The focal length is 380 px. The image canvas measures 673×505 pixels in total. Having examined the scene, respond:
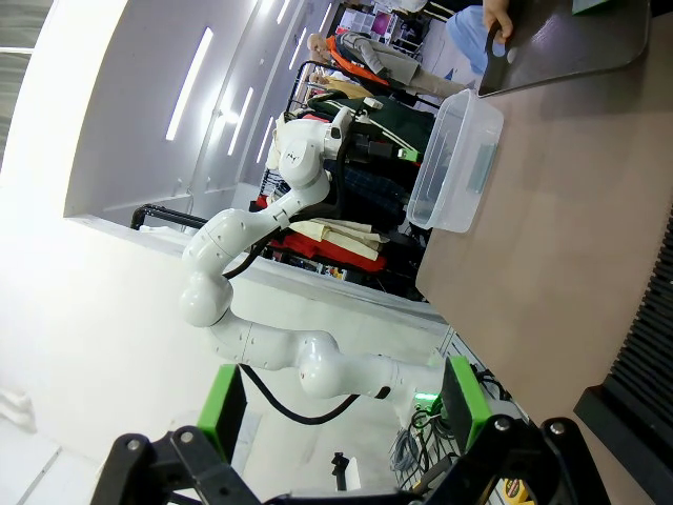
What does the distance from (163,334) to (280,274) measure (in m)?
0.775

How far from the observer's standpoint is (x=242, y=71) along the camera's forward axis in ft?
14.938

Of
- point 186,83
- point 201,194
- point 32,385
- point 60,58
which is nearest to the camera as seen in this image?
point 60,58

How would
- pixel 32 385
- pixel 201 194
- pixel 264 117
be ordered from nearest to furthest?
pixel 32 385 → pixel 201 194 → pixel 264 117

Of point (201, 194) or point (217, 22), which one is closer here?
point (217, 22)

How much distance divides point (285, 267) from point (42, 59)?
208.6 centimetres

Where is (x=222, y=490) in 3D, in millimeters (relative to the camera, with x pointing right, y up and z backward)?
(-31, -61, -86)

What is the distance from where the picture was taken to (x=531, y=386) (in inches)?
18.13

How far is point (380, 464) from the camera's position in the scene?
228.6 cm

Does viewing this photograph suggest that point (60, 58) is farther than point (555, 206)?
Yes

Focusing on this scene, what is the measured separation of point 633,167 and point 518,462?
440 millimetres

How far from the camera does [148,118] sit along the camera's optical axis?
2.568 meters

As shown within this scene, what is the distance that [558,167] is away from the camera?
1.718 ft

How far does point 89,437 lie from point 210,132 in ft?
11.634

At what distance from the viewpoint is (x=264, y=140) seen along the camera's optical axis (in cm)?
673.2

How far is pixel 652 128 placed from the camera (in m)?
0.325

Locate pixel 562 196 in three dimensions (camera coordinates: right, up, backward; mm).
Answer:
(341, 99, -503)

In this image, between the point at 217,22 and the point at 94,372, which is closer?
the point at 94,372

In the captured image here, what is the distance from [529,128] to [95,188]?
2.468 m

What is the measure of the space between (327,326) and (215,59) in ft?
10.244

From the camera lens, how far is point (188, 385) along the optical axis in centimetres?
207.9

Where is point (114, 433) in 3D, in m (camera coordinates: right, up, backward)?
(-1.572, -1.213, -2.156)

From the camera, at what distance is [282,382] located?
2.053 meters
